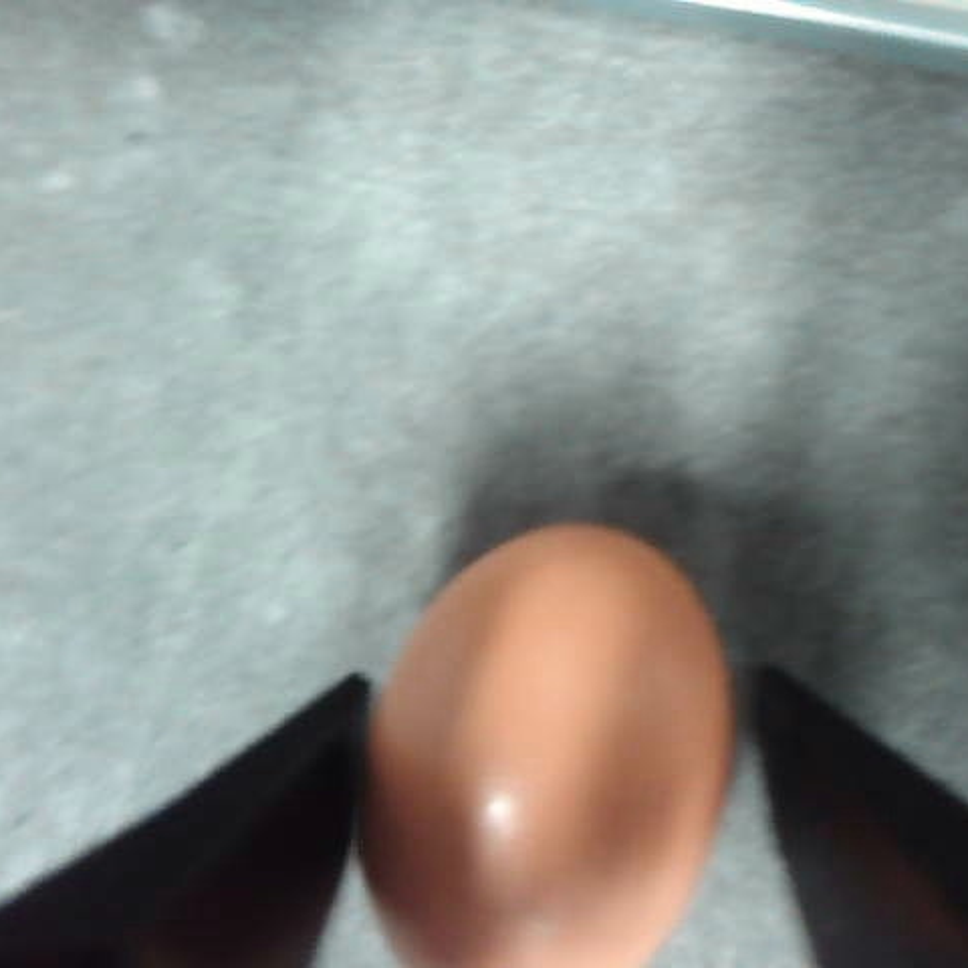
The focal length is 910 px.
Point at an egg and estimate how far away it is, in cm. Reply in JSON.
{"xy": [553, 724], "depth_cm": 9.6}
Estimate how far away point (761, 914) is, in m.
0.128
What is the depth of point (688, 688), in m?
0.102
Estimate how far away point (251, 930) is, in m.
0.085
